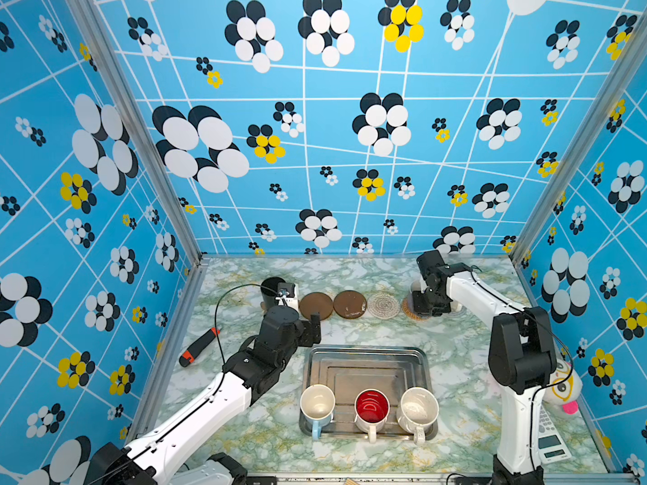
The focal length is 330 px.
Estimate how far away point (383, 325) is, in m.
1.043
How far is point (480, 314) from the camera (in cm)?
65.4
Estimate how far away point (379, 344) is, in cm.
100.0
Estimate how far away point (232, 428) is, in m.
0.851
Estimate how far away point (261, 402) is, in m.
0.892
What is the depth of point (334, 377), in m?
0.935
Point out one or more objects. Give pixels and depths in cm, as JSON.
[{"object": "red inside mug", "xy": [373, 406], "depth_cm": 86.3}, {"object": "white mug blue handle", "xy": [318, 401], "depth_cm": 87.1}, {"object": "scratched brown round coaster", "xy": [349, 304], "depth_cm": 108.4}, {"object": "white mug", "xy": [418, 408], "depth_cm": 86.5}]
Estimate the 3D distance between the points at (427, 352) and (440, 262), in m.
0.294
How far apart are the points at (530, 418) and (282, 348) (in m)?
0.464
